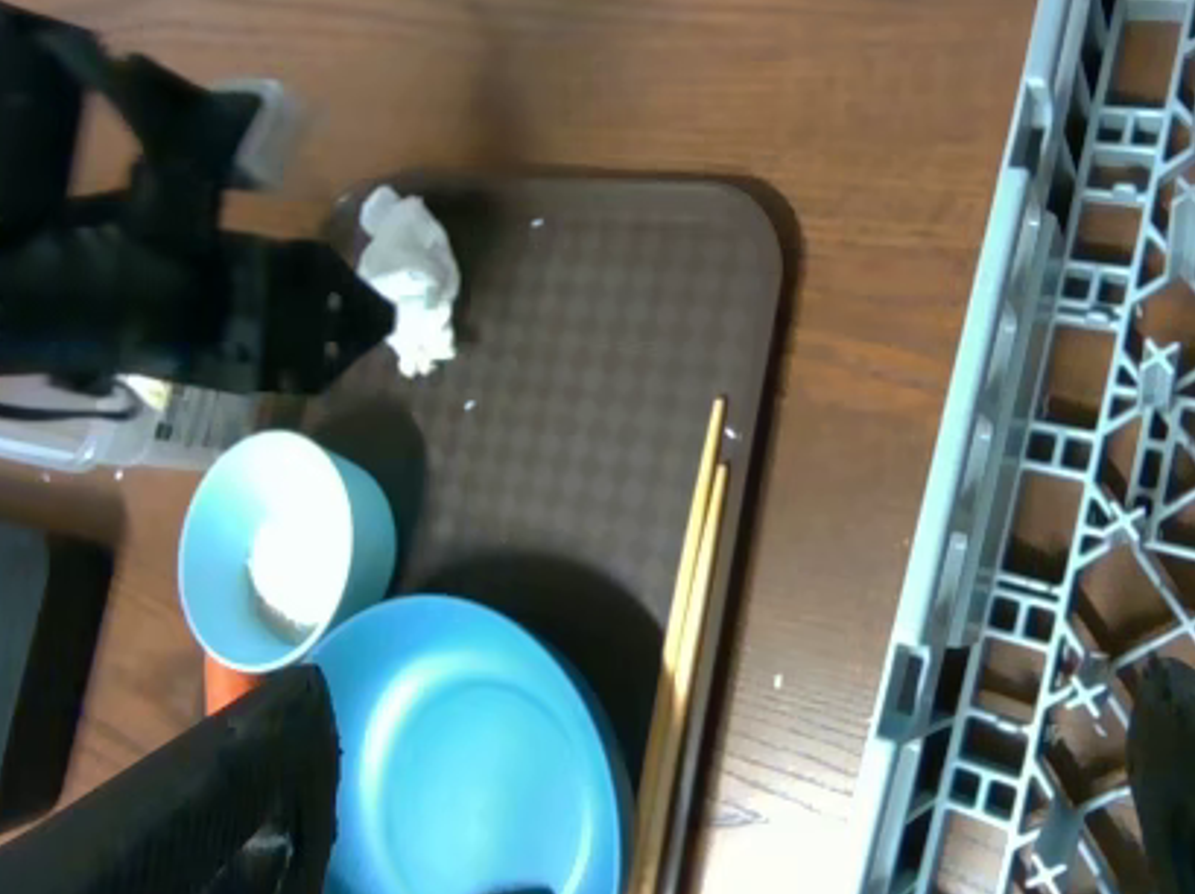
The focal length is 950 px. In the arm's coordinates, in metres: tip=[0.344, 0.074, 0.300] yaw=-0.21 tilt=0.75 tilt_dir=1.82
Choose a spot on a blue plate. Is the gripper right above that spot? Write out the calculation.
Blue plate: at (480, 799)
Spot straight below the gripper: (1043, 655)
Gap right in the image ≈ -0.262 m
Gap up in the image ≈ -0.073 m
Image right, in the arm's axes = (cos(yaw), sin(yaw)) = (cos(-0.21), sin(-0.21)) = (0.978, -0.208)
Image up, in the arm's axes = (-sin(yaw), cos(yaw)) = (0.208, 0.978)
Move = gap right × image right + gap up × image up = -0.262 × (0.978, -0.208) + (-0.073) × (0.208, 0.978) = (-0.271, -0.017) m
New position = tip + move = (0.344, 0.074) + (-0.271, -0.017) = (0.073, 0.057) m
Length of the move = √((-0.271)² + (-0.017)²) = 0.272 m
Lined up (within 0.02 m)? 0.272 ≥ 0.02, so no
